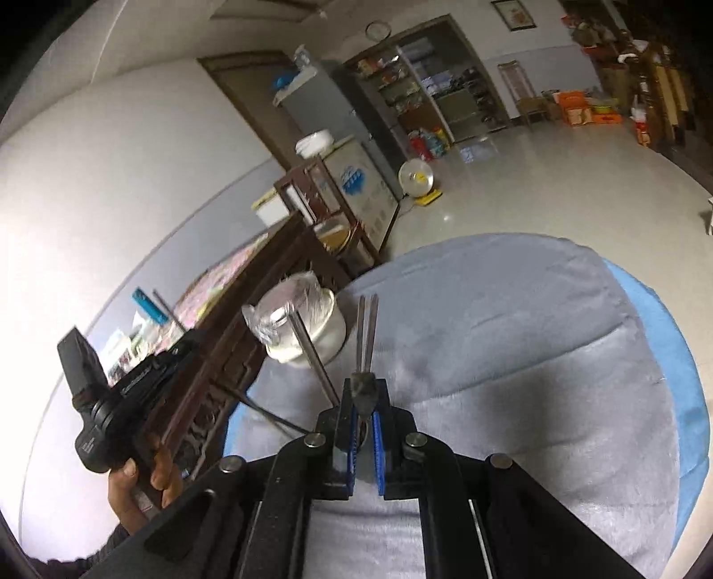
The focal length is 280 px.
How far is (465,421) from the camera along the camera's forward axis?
0.322m

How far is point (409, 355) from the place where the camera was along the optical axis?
455 millimetres

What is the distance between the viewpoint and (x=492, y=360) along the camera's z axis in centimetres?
36.1

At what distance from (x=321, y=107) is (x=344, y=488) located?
9.708 feet

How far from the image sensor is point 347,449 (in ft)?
0.250

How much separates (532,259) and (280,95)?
9.616 feet

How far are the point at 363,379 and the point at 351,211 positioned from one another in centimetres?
156.1

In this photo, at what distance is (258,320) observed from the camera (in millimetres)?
518

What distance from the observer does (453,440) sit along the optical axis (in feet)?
1.025

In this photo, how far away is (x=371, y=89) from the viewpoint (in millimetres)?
2667

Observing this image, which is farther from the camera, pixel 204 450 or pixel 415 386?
pixel 204 450

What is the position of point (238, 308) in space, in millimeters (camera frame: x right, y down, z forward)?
(-333, -10, 689)

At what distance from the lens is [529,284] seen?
1.331 ft

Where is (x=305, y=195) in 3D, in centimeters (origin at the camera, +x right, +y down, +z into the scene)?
(-33.6, -70.5, 151.7)

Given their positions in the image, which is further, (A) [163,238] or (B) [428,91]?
(B) [428,91]

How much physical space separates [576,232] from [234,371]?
1816 mm

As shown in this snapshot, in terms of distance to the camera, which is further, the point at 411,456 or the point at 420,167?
the point at 420,167

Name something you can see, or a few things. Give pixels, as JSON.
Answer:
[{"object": "fork", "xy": [372, 332]}]
